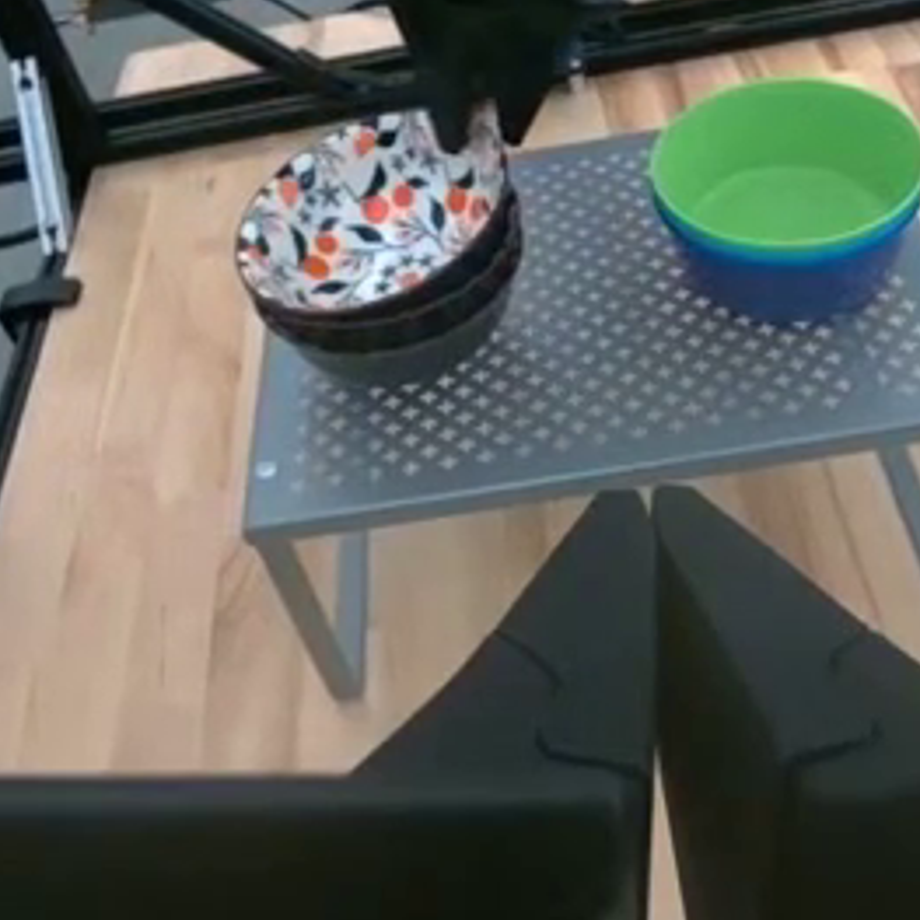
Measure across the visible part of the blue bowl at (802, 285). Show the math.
True size ≈ 8.8 cm
Edge pixels: (685, 265), (895, 259)
Size in pixels = √((895 - 685)² + (265 - 259)²) = 210 px
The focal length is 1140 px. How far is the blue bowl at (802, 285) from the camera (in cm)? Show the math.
Depth = focal length × true size / size in pixels = 1140 × 8.8 / 210 = 47.8 cm
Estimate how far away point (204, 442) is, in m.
0.707
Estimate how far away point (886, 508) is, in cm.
61.0
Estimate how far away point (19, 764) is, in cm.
56.9
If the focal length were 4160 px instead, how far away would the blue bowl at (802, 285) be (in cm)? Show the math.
Depth = focal length × true size / size in pixels = 4160 × 8.8 / 210 = 174.3 cm
